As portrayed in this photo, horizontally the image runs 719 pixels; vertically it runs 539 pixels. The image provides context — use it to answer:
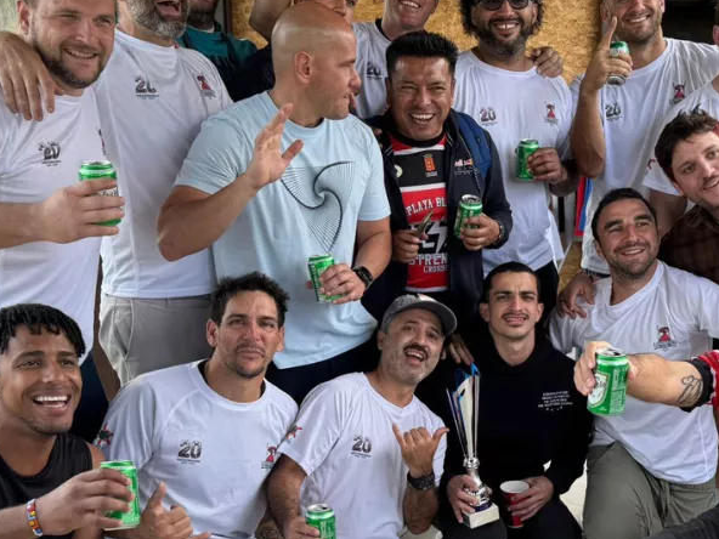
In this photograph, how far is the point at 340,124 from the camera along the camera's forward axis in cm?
266

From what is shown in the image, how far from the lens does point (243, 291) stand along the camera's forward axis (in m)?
2.47

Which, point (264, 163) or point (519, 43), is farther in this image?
point (519, 43)

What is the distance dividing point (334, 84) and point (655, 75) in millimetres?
1480

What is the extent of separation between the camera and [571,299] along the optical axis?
291cm

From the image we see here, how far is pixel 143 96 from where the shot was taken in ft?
8.60

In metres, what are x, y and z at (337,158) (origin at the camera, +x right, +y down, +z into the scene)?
(-0.07, -0.36, 2.61)

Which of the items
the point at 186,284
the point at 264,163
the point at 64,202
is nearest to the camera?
the point at 64,202

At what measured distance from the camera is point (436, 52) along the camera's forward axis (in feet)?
9.11

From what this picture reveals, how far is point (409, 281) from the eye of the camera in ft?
9.63

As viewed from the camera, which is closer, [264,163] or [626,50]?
[264,163]

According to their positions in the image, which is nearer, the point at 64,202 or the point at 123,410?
the point at 64,202

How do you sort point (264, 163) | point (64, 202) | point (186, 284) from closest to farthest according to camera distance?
point (64, 202) < point (264, 163) < point (186, 284)

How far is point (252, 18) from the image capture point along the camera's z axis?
10.5 ft

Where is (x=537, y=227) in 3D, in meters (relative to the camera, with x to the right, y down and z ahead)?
(0.70, -0.16, 3.12)

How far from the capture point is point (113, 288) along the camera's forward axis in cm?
281

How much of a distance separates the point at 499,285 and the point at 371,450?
0.71 metres

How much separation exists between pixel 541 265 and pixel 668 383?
922mm

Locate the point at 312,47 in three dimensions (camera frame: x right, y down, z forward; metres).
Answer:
(-0.14, -0.69, 2.51)

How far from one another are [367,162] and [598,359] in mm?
1025

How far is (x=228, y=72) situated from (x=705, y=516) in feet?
7.41

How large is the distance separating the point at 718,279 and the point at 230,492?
181 cm

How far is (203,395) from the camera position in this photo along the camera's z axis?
251 centimetres
